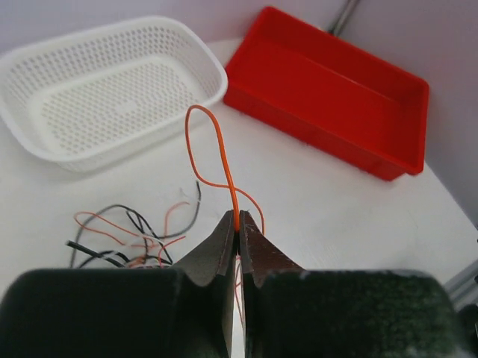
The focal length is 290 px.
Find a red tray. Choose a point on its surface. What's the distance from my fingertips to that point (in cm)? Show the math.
Where the fingertips would meet: pixel (237, 217), depth ≈ 14.9 cm
Red tray: pixel (329, 96), depth ≈ 70.6 cm
Ahead = object depth − fingertip depth = 70.6 − 14.9 = 55.7 cm
Right of the fingertips ≈ 21.7 cm
Down from the fingertips ≈ -22.8 cm
Total distance = √(ahead² + right² + down²) = √(55.7² + 21.7² + (-22.8)²) = 64.0 cm
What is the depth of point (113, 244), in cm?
45.3
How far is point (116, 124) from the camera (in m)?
0.54
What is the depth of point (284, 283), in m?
0.03
